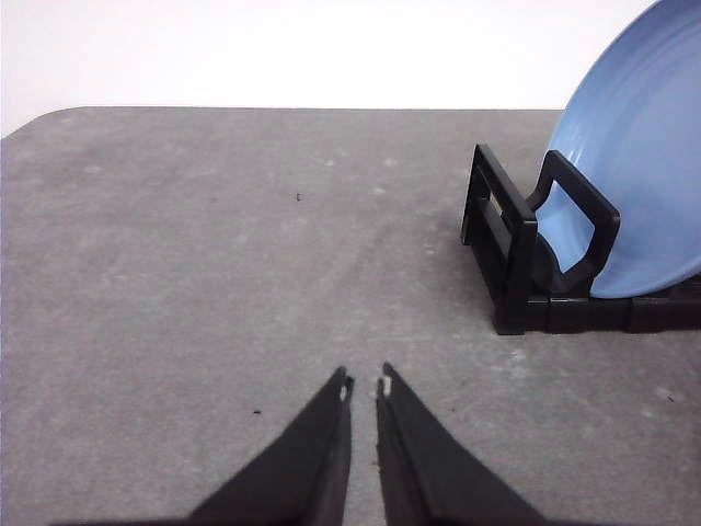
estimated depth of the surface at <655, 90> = 0.35 metres.
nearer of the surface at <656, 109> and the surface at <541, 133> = The surface at <656, 109>.
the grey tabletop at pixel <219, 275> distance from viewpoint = 0.36 metres.
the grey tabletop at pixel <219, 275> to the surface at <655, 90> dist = 0.33 metres.
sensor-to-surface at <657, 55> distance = 0.34 metres.
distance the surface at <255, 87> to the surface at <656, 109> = 0.51 metres.
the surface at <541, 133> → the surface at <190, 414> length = 0.55 metres.
